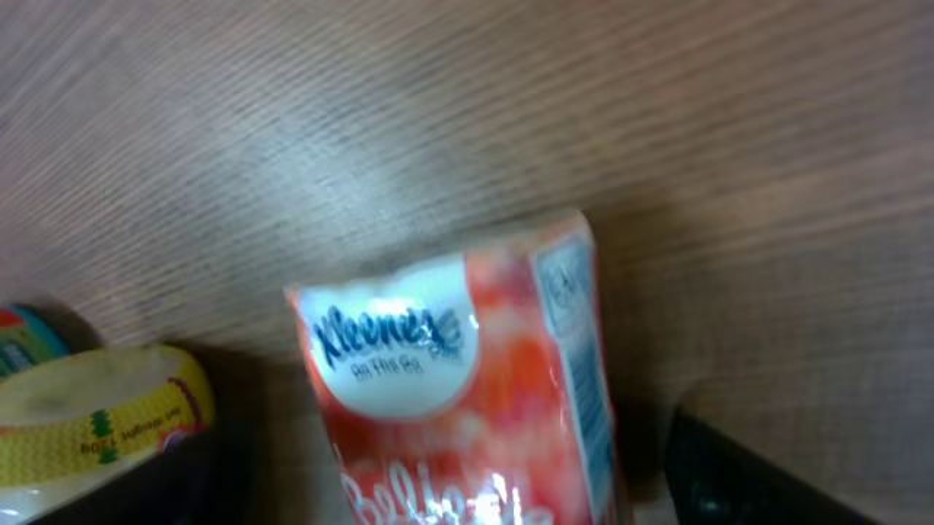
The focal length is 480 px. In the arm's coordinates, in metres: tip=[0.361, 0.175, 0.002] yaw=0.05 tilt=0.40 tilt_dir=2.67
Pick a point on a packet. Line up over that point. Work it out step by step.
Packet: at (477, 446)
Where the gripper would land: (461, 434)
Offset right in the image ~ 0.008 m
Offset up in the image ~ 0.009 m (measured in the arm's xy plane; from this camera angle, the point appears below the landing spot)
Image right, in the arm's axes = (cos(yaw), sin(yaw)) = (cos(0.05), sin(0.05)) = (0.999, 0.050)
Image up, in the arm's axes = (-sin(yaw), cos(yaw)) = (-0.050, 0.999)
Move = offset right * image right + offset up * image up = 0.008 * (0.999, 0.050) + 0.009 * (-0.050, 0.999) = (0.008, 0.009) m
Goal = tip + move = (0.361, 0.175) + (0.008, 0.009) = (0.369, 0.184) m
Length of the move = sqrt(0.008**2 + 0.009**2) = 0.012 m
Lined up to begin with (within 0.02 m)? 0.012 < 0.02, so yes
